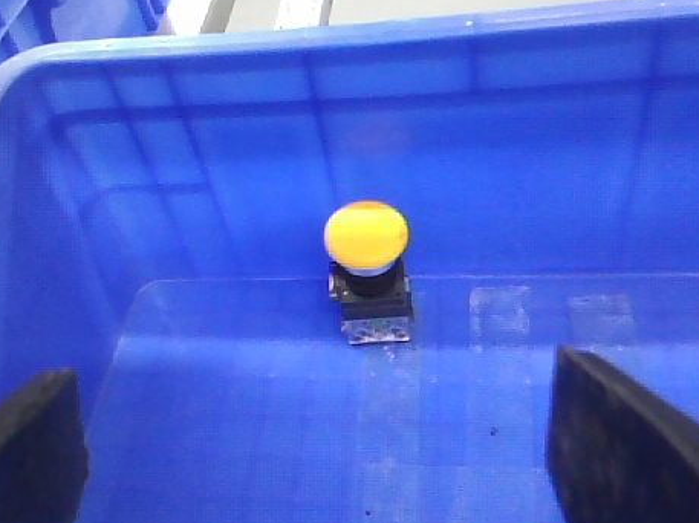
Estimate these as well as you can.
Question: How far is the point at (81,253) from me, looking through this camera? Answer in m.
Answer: approximately 0.366 metres

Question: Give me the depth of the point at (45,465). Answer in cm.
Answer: approximately 10.1 centimetres

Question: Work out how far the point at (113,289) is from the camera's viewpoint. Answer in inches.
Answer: approximately 15.7 inches

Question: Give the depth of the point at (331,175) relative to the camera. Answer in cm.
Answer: approximately 35.0 centimetres

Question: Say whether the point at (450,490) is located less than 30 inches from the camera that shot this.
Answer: yes

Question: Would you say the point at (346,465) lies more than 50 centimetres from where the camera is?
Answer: no

